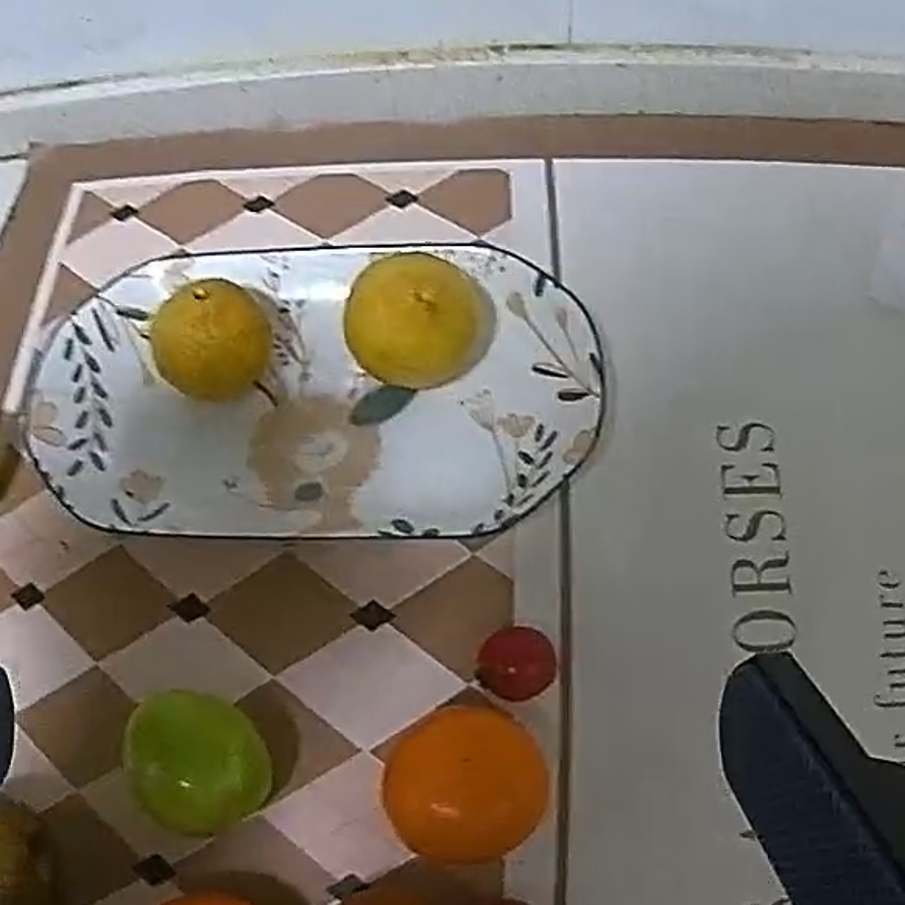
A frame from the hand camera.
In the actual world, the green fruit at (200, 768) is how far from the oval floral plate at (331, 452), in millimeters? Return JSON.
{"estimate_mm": 165}

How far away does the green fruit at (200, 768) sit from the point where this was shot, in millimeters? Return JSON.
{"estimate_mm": 343}

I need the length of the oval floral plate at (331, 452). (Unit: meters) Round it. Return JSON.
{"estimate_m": 0.28}

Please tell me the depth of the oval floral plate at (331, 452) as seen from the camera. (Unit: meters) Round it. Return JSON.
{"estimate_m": 0.45}

